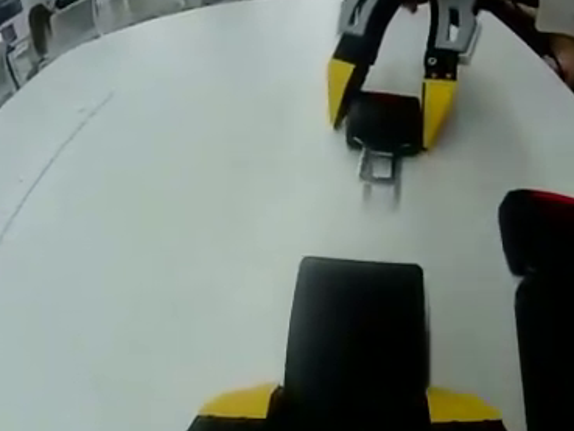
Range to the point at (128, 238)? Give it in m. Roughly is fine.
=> ~0.19 m
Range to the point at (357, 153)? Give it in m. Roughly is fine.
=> ~0.21 m
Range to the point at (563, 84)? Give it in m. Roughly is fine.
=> ~0.28 m
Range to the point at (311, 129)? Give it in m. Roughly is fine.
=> ~0.24 m
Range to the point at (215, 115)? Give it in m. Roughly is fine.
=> ~0.27 m
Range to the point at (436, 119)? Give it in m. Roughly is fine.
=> ~0.20 m
